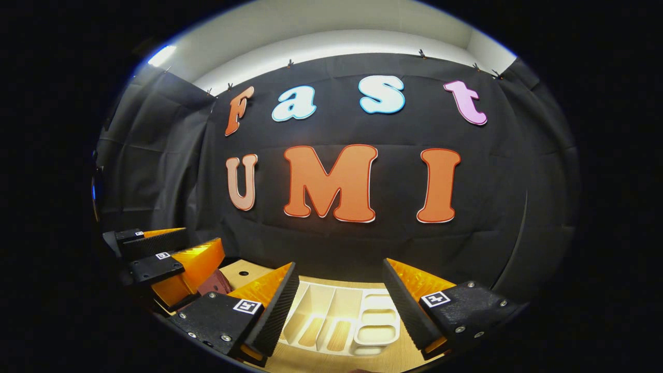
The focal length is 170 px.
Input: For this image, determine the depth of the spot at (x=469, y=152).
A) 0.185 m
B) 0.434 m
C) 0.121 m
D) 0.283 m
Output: B
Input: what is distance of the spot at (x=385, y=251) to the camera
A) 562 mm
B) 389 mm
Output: A
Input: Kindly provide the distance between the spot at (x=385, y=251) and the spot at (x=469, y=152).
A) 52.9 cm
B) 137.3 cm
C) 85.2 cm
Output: A
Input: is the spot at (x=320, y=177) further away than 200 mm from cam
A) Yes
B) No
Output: A
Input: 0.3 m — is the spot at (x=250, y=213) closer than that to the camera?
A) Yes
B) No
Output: B
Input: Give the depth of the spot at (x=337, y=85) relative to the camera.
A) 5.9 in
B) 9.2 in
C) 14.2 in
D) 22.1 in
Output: D
